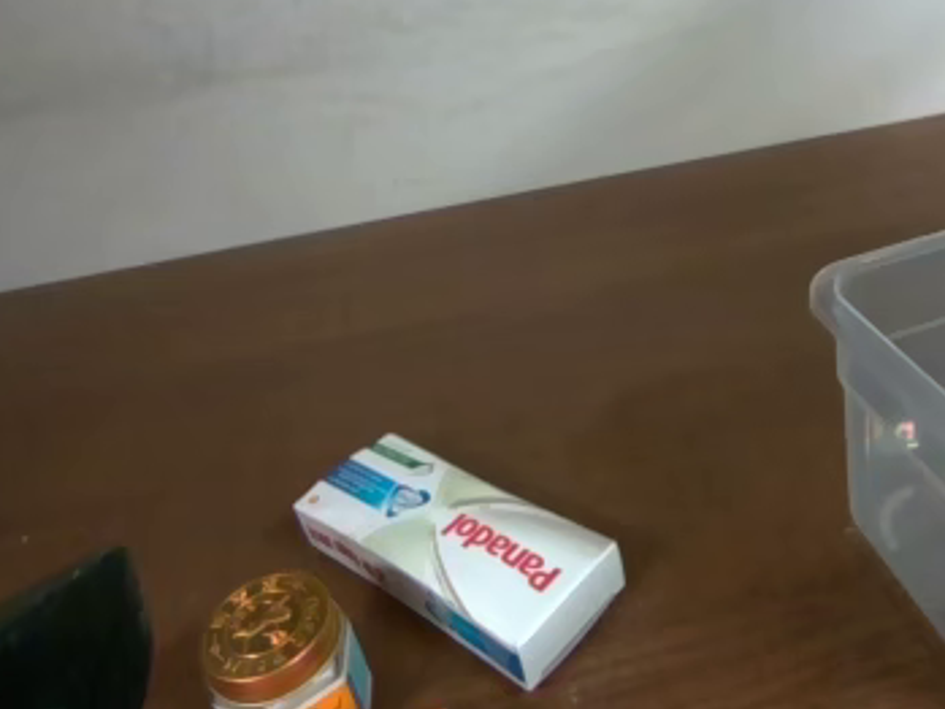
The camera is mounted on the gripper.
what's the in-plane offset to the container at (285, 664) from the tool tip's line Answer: Translate 7.9 centimetres to the left and 12.7 centimetres down.
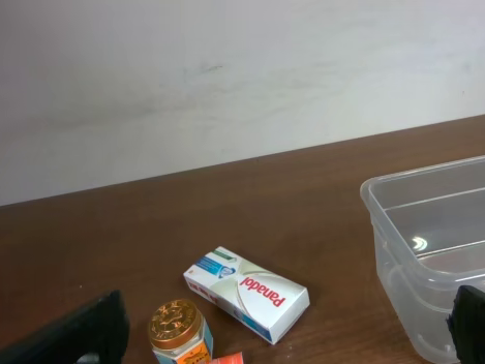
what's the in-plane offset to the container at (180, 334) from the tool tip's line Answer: Translate 8.0 centimetres to the left and 12.8 centimetres down.
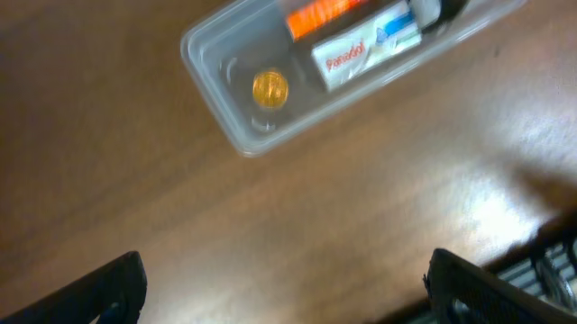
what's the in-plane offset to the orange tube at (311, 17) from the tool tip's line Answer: Translate 2.6 centimetres to the right and 7.5 centimetres up.
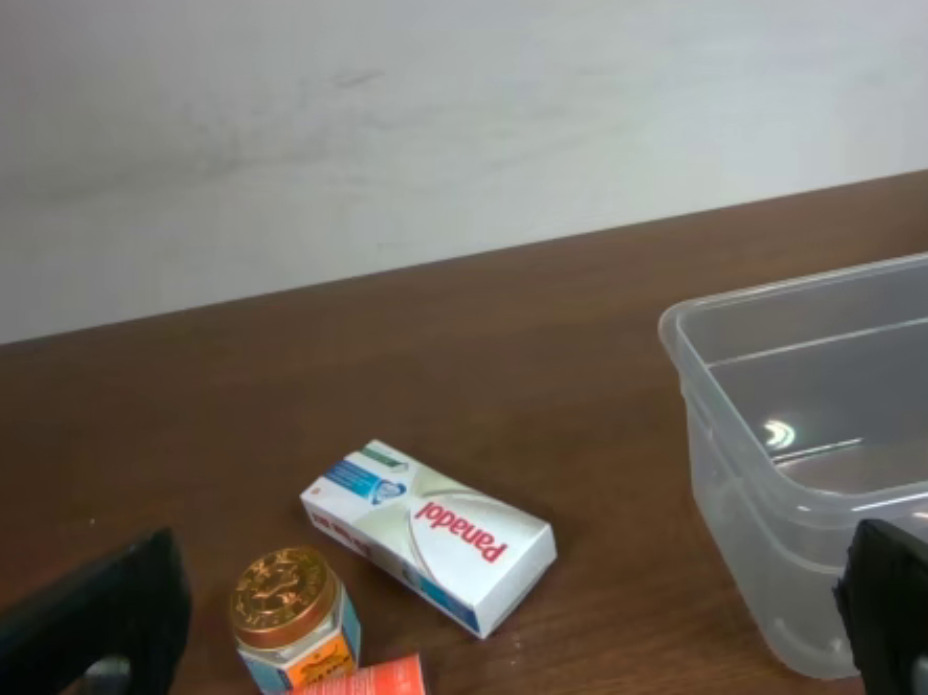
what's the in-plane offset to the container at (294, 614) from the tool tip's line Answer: Translate 8.0 centimetres to the left and 12.8 centimetres down.
